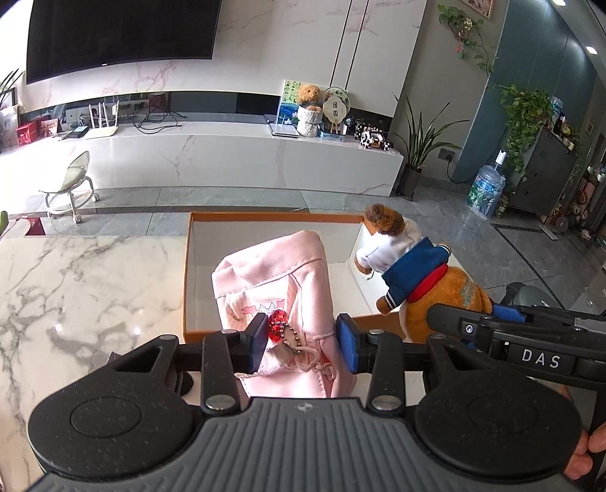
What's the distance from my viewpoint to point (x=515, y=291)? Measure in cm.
65.7 centimetres
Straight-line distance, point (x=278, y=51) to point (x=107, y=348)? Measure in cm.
157.3 centimetres
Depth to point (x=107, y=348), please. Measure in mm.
310 millimetres
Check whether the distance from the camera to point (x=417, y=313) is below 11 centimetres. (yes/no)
No
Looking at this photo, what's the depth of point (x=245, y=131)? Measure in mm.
1386 millimetres
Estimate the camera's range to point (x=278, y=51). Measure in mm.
1264 millimetres
